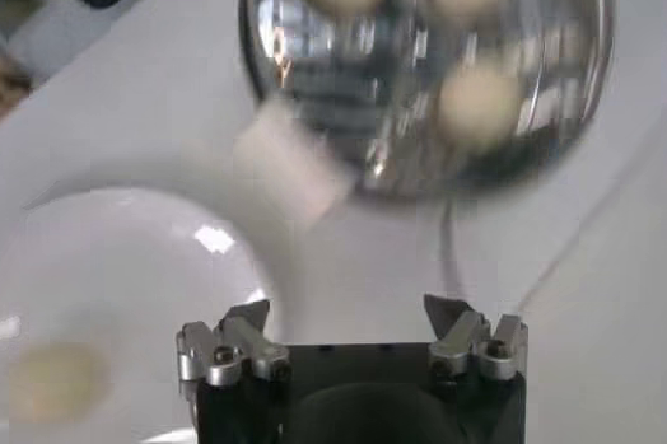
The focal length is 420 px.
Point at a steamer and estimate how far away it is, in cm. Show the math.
Position in the image: (564, 115)
Edge pixels: (252, 89), (601, 89)
Apparent size = 601 - 252 = 349 px
Actual size: about 27.7 cm
Distance from the camera = focal length * actual size / apparent size = 420 * 27.7 / 349 = 33.3 cm
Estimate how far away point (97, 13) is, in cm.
88.1
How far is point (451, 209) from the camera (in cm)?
55.1
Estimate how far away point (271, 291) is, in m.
0.477
